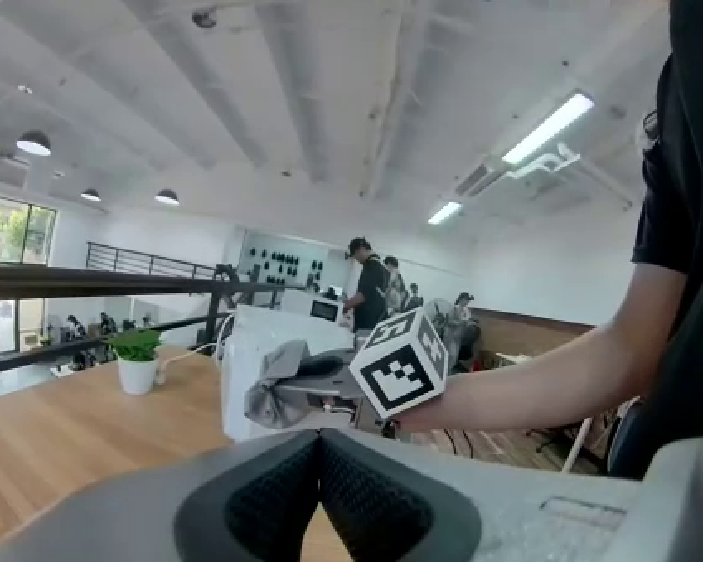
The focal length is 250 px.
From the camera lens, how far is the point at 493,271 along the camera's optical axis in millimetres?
4784

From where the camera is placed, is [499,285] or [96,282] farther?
[499,285]

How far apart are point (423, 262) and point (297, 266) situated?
2696 mm

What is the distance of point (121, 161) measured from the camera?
4155 millimetres

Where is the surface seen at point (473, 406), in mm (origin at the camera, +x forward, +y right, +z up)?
(234, 130, -129)

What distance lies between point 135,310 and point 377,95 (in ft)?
18.366

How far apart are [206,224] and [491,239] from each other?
617.2 centimetres

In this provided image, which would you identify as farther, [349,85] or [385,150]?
[385,150]

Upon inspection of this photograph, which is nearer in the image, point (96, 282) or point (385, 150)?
point (96, 282)

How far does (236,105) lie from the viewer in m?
3.304

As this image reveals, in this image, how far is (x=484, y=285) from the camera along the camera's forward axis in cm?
490.3

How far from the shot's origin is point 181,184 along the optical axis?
4886mm

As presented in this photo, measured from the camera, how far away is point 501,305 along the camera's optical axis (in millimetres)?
4270

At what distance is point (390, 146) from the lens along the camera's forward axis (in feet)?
11.607

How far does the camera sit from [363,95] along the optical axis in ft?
9.302

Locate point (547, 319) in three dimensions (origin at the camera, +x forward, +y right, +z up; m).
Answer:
(3.168, 2.837, -0.495)

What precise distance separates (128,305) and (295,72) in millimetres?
4952
